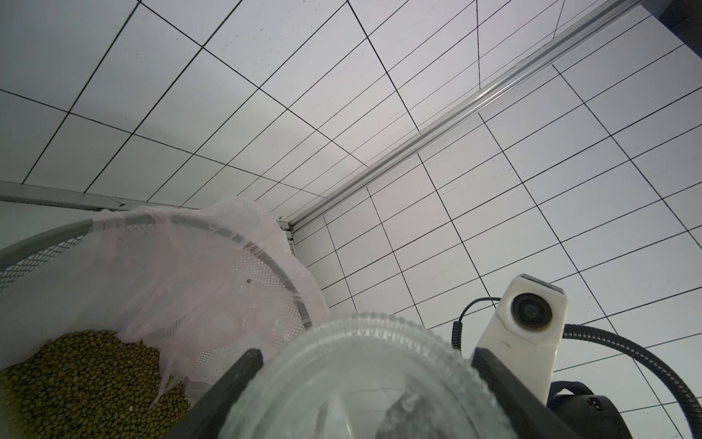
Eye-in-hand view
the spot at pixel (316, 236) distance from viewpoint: 75.2 centimeters
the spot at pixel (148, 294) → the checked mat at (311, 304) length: Not visible
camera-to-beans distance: 25.7 centimeters
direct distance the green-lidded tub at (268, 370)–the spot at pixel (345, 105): Not in frame
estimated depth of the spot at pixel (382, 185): 67.4 centimeters
